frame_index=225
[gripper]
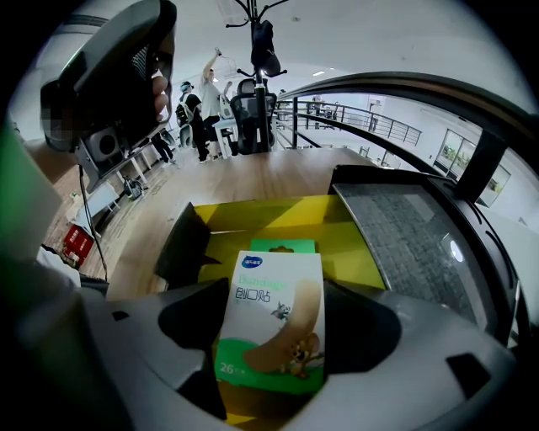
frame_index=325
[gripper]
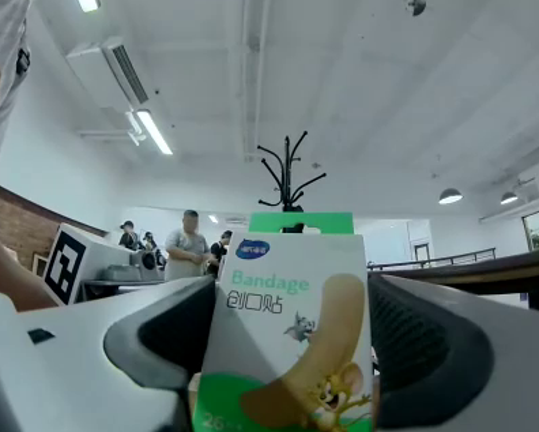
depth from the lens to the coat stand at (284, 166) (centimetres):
120
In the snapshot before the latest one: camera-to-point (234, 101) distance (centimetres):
98
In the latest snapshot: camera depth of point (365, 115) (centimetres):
370
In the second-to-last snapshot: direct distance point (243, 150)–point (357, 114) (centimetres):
604
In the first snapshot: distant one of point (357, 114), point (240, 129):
point (357, 114)
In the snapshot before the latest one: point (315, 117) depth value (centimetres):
70
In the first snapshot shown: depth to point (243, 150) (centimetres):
140
